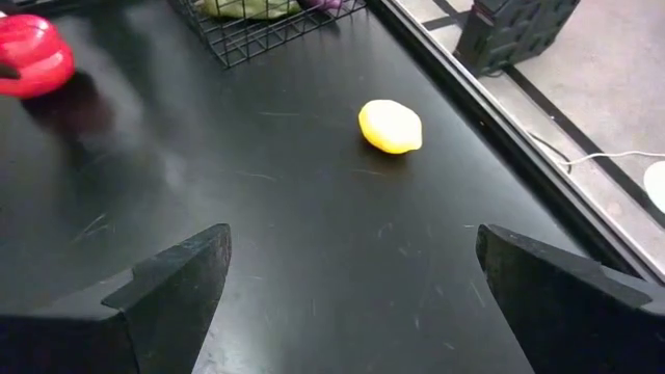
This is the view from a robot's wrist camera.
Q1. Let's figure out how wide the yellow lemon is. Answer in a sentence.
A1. A grasp on the yellow lemon requires a jaw opening of about 6.0cm.

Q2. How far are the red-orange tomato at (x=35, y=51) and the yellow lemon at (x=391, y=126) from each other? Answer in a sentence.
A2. The Euclidean distance from the red-orange tomato at (x=35, y=51) to the yellow lemon at (x=391, y=126) measures 37.2cm.

